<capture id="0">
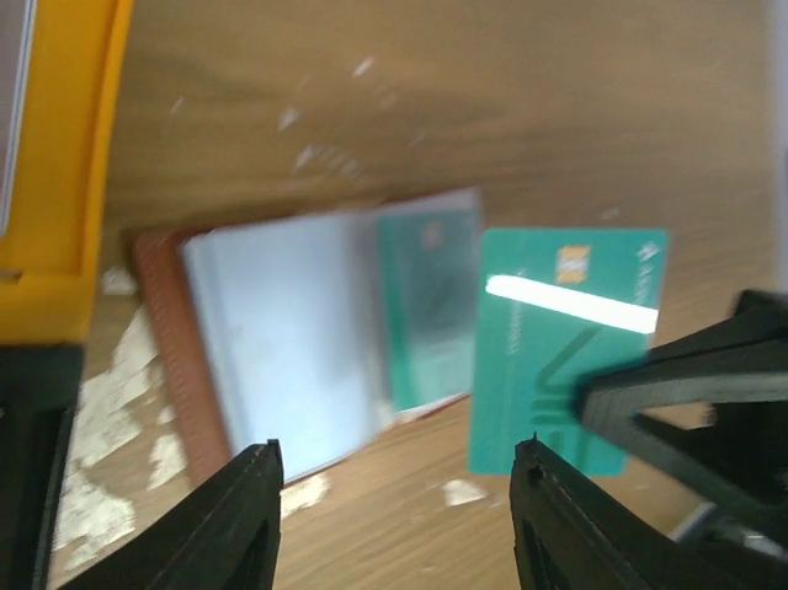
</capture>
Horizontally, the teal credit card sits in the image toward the right.
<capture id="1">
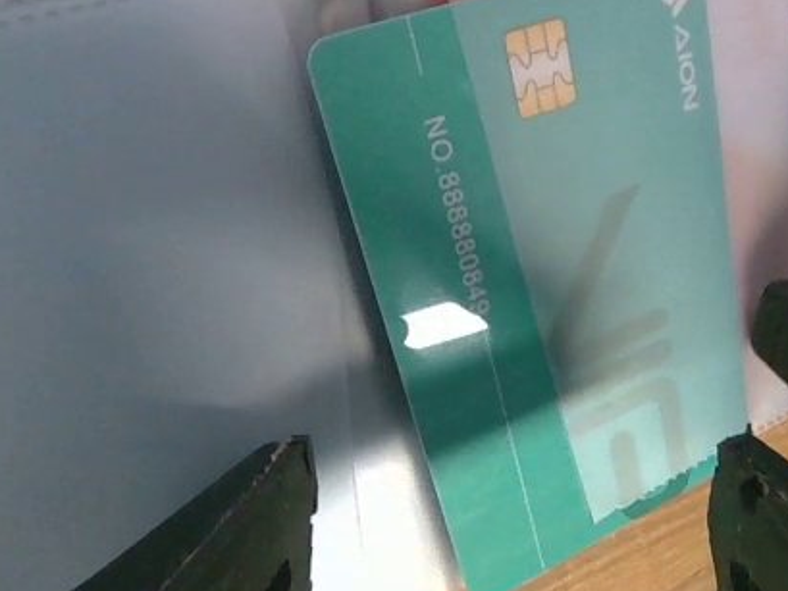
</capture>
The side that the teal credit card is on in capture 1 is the right.
